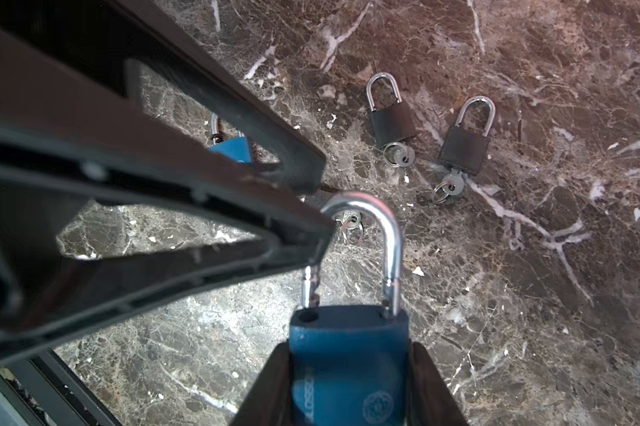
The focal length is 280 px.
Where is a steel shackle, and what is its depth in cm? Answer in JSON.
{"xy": [380, 74], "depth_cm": 23.3}
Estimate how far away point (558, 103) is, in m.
0.220
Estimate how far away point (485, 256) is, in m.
0.217
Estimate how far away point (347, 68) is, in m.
0.246
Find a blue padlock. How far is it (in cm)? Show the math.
Position in the image: (347, 342)
Edges: (293, 315), (407, 315)
Size in the image = 407 - 293 = 114 px
True size ≈ 3.5 cm
Depth = focal length · true size / size in the image = 280 · 3.5 / 114 = 8.6 cm
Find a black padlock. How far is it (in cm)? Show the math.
Position in the image: (463, 150)
Edges: (456, 169), (486, 97)
Size in the image = √((486 - 456)² + (169 - 97)²) = 78 px
True size ≈ 6.1 cm
Depth = focal length · true size / size in the image = 280 · 6.1 / 78 = 21.9 cm
